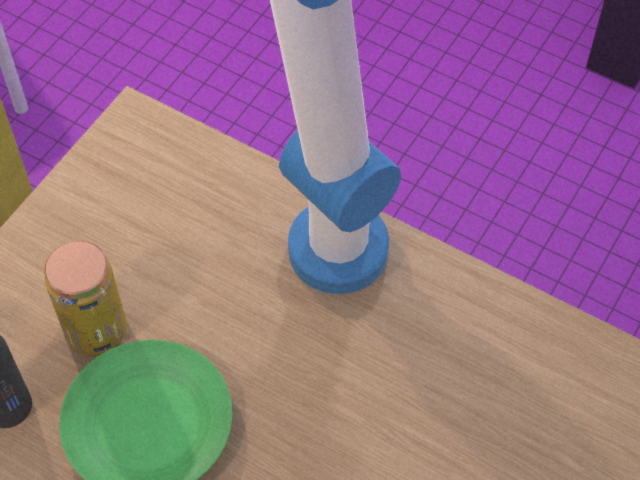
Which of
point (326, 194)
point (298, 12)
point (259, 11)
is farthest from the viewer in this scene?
point (259, 11)

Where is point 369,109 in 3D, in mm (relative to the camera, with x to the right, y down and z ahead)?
(105, -277, 2624)

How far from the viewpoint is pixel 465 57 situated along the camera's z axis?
2702 millimetres

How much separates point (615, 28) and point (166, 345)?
1414 mm

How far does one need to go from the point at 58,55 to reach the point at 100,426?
4.619ft

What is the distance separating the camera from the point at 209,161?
1704mm

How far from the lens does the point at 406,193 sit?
8.225 feet

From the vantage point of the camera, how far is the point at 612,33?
2.560 m

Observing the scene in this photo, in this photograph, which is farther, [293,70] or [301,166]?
[301,166]

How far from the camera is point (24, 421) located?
1495 mm

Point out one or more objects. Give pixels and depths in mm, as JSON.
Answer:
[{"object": "plate", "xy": [146, 414], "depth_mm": 1495}]

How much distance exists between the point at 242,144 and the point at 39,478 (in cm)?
53.9

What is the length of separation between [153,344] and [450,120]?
4.082 feet

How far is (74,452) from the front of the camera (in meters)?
1.452

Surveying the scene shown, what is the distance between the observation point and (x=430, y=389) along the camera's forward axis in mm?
1516

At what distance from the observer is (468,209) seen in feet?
8.155

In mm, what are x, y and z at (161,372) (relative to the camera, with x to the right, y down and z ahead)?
(-195, 163, 1522)

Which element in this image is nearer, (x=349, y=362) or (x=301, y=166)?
(x=301, y=166)
